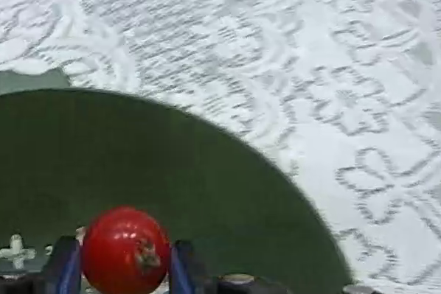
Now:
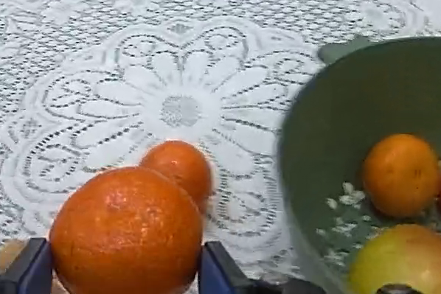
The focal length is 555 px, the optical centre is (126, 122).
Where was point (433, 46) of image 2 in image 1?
[155, 114]
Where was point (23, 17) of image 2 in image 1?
out of view
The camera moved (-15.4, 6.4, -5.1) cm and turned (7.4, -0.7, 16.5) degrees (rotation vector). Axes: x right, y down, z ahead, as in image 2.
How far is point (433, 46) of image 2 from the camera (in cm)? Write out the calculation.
In image 1: (155, 114)
Lens distortion: too large to triangulate
Depth ≈ 27.2 cm
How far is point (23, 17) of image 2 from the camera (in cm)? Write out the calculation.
In image 1: out of view, so can't triangulate
Depth ≈ 53.4 cm
